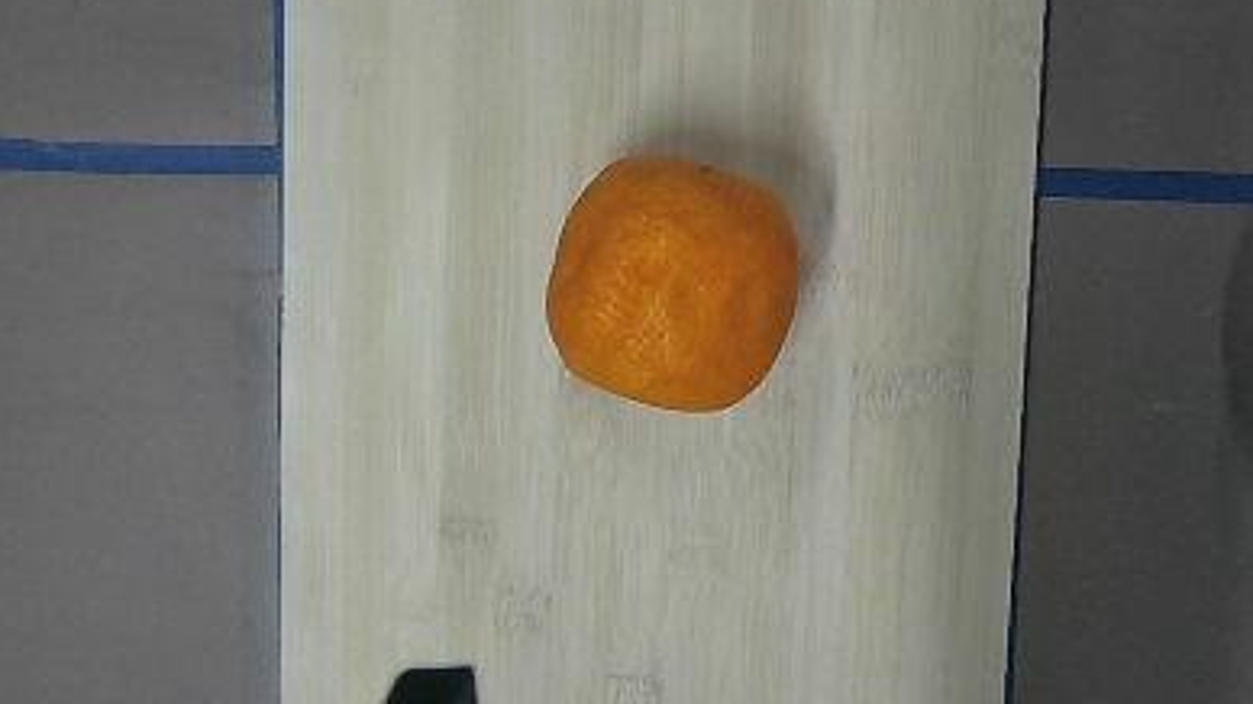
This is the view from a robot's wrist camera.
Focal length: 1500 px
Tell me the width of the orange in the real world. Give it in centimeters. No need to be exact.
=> About 7 centimeters
